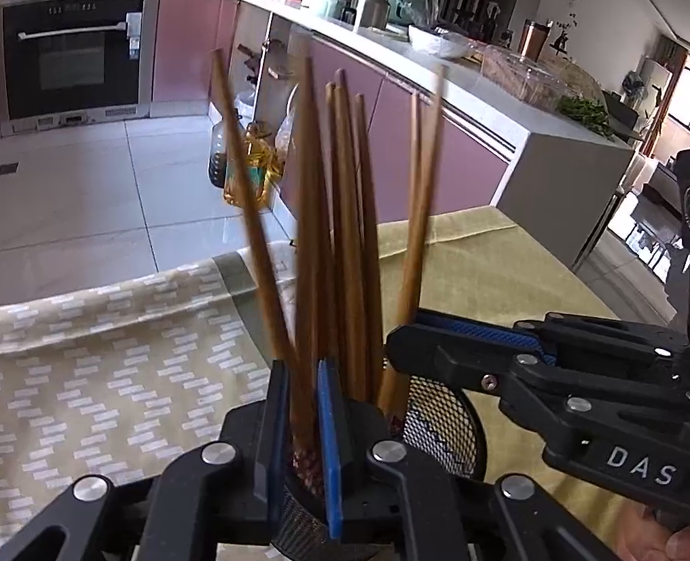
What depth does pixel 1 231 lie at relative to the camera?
1158mm

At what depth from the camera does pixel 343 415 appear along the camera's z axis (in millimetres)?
92

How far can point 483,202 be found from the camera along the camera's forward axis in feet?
2.45

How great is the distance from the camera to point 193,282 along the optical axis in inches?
11.33

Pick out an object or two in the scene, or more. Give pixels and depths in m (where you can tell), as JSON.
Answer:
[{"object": "black mesh holder", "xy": [443, 426]}, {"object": "tablecloth", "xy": [28, 396], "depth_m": 0.194}, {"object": "oven", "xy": [76, 49], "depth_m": 1.519}]

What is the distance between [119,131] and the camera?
1845mm

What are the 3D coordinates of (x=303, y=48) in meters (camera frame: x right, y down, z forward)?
(-0.127, -0.785, 1.261)

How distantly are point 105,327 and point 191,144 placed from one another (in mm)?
1904

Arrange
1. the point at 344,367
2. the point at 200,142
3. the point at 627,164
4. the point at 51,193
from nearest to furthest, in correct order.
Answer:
1. the point at 344,367
2. the point at 627,164
3. the point at 51,193
4. the point at 200,142

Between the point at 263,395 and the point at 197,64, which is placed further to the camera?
the point at 197,64

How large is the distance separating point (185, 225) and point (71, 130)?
1.06 m

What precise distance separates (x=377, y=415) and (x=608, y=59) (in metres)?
5.67

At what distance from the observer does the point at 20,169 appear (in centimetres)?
142.8

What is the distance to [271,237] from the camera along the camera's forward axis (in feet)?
5.08

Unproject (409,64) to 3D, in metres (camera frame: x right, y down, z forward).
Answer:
(0.148, -0.463, 0.815)

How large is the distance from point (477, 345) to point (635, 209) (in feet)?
15.76

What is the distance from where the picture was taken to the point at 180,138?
6.308ft

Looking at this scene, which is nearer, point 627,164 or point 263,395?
point 263,395
